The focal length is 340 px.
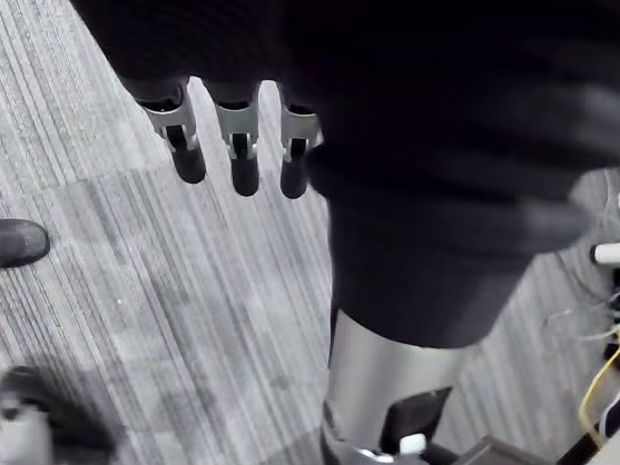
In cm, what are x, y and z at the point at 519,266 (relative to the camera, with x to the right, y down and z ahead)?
(4.0, 0.6, 6.4)

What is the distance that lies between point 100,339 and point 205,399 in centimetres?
20.4

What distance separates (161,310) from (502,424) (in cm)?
86.6

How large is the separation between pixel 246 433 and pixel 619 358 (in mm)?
1147

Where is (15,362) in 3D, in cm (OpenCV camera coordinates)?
(-44.1, 19.4, 49.5)

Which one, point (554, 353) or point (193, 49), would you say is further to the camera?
point (554, 353)

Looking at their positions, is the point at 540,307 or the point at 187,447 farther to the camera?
the point at 540,307

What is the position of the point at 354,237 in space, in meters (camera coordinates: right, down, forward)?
(0.009, 0.001, 0.065)

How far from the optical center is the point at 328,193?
61 mm

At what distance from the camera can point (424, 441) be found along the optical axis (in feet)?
0.27

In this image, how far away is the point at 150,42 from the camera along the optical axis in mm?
66

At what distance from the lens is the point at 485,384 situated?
2.716 ft

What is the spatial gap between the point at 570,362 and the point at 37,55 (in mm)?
1407

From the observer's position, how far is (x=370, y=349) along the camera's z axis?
77 millimetres

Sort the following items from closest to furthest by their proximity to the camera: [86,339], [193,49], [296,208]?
1. [193,49]
2. [86,339]
3. [296,208]

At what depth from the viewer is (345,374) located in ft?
0.27

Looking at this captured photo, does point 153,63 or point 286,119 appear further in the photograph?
point 286,119

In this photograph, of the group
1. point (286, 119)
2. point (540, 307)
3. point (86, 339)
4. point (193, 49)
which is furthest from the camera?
point (540, 307)

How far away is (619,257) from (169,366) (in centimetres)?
128.9

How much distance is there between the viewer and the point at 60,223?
527mm

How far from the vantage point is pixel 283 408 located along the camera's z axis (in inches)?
25.53

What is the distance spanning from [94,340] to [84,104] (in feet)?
1.25

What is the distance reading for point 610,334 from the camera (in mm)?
1037
